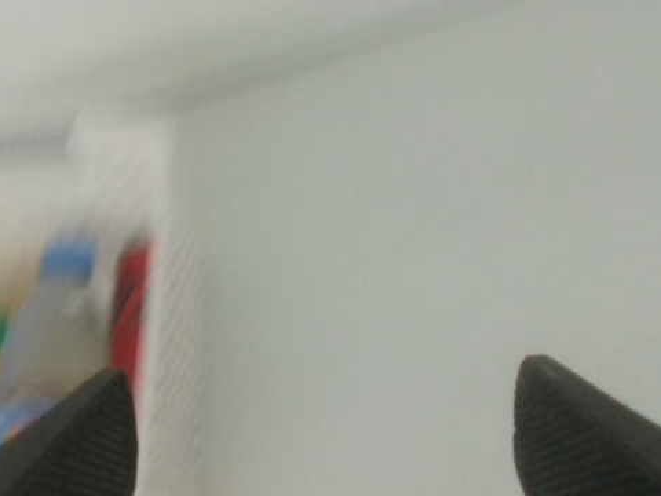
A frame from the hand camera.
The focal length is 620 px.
How far is it from pixel (x=618, y=325) over to pixel (x=306, y=309)? Answer in m. Digits only.
Answer: 0.206
What is the depth value of pixel (x=210, y=379)? Answer in m. Digits only.
Answer: 0.429
How far is pixel (x=386, y=199) from me, looking through this camera? Answer in m. Digits only.
Answer: 0.463
Please give distance of pixel (x=211, y=325) from the red can at (x=132, y=310). Answer in m. Digits only.
Answer: 0.057
How far away from the viewer does pixel (x=618, y=325) sit? Answer in m. Digits only.
Answer: 0.411
